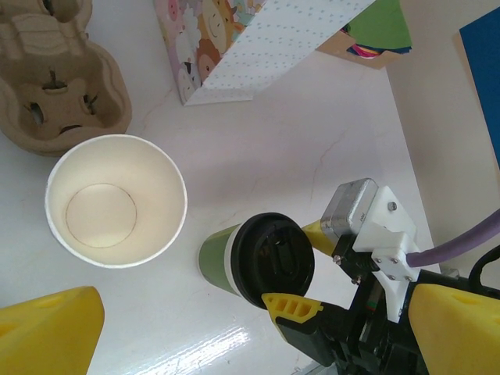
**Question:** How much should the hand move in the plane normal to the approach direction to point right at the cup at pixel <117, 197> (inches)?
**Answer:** Left: 5.1 inches, down: 2.5 inches.

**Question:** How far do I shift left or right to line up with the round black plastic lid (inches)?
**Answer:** Right: 0.6 inches.

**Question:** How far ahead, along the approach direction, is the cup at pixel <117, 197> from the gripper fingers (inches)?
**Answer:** 7.5 inches.

